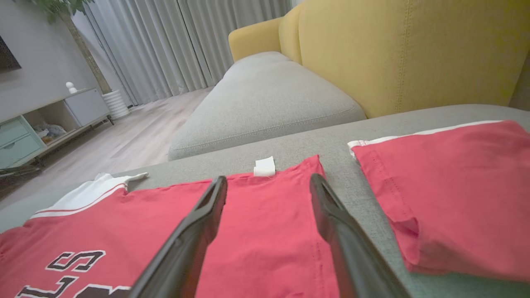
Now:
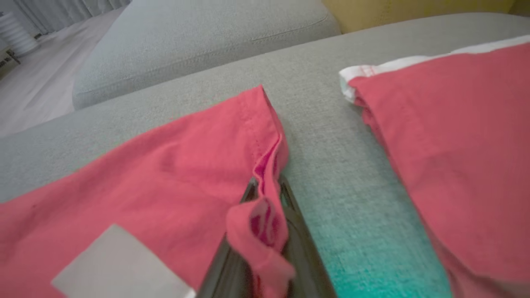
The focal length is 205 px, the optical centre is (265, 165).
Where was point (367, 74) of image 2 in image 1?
[362, 144]
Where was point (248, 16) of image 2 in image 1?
[295, 106]
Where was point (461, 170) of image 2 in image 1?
[398, 185]
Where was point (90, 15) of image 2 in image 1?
[171, 94]
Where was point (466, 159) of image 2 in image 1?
[401, 180]
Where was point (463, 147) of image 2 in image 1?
[400, 176]
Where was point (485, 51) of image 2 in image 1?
[429, 133]
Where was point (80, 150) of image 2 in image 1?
[196, 177]
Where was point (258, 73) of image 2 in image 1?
[302, 142]
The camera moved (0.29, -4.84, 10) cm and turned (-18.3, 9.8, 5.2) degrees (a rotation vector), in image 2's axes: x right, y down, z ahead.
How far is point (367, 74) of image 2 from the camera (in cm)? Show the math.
Same point in image 1: (362, 144)
Lens distortion: small
Without the rotation = (362, 144) rotated by (18.3, -9.8, -5.2) degrees = (323, 69)
Disparity in x = 323 - 367 = -44 px
Pixels from centre = 323 - 265 = 58 px
Depth = (focal length · move right - pixels from centre · move ahead) / disparity = (205 · 0.29 - 58 · 10) / (-44) = (59.45 - 580) / (-44) = -520.55 / (-44) = 11.8 cm
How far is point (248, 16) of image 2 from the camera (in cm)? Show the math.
Same point in image 1: (295, 106)
Lens distortion: small
Without the rotation = (295, 106) rotated by (18.3, -9.8, -5.2) degrees = (252, 24)
Disparity in y = 24 - 16 = 8 px, too small to triangulate
Depth ≈ 37.0 cm
